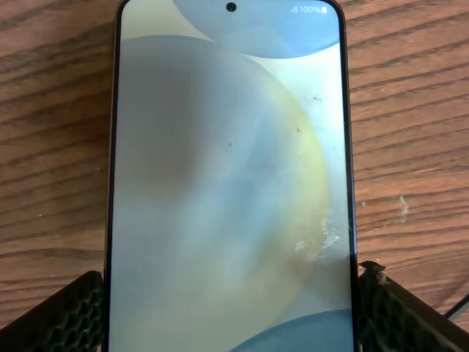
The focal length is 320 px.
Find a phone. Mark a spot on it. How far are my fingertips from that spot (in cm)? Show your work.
Where the fingertips would meet: at (216, 289), depth ≈ 9.5 cm
Phone: at (231, 272), depth ≈ 9.3 cm
Forward = object depth - fingertip depth = 9.3 - 9.5 = -0.2 cm
Right of the fingertips ≈ 0.4 cm
Down from the fingertips ≈ -0.6 cm
Distance = √(forward² + right² + down²) = √((-0.2)² + 0.4² + (-0.6)²) = 0.7 cm
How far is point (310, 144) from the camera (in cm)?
9.7
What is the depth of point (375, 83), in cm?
13.2
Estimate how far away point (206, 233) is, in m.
0.094
